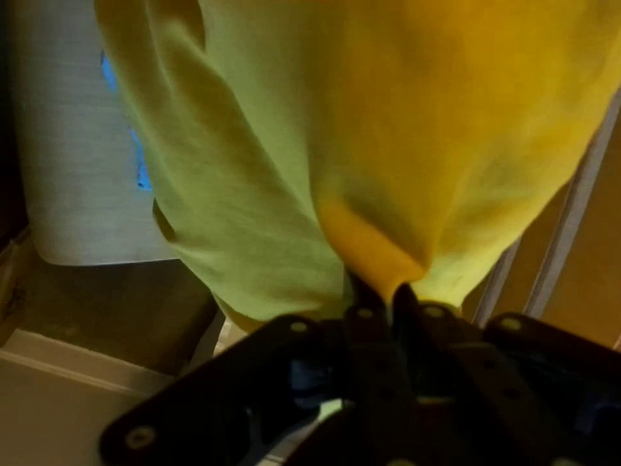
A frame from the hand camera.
**Question:** distance from camera to the point at (16,271)?
**Answer:** 85.3 centimetres.

**Question:** For this photo, is the point at (571,279) or the point at (48,204) closer to the camera?
**Answer:** The point at (571,279).

**Question:** Give an estimate of the distance between the pale seat located at (73,162) and the point at (48,204).
**Answer:** 6.9 centimetres.

**Question:** Is the point at (360,278) more remote from the camera than the point at (22,118)? (Y/N)
**Answer:** N.

**Question:** I'm wondering how far the point at (360,278) is from the point at (571,279).
**Answer:** 22.8 centimetres.

